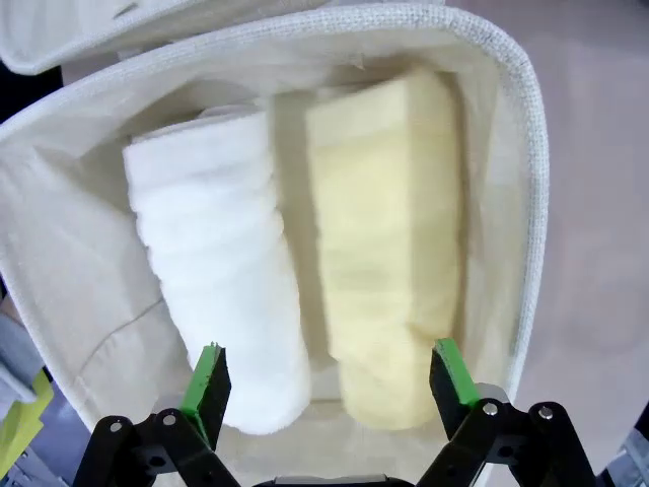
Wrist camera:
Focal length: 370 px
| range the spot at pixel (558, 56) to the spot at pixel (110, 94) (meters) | 0.265 |
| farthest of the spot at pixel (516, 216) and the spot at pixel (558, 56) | spot at pixel (558, 56) |
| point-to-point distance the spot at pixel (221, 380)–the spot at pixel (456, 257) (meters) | 0.139 |
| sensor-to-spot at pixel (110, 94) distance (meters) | 0.122 |
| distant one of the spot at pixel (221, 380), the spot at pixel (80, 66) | spot at pixel (80, 66) |
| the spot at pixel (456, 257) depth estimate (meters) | 0.196 |
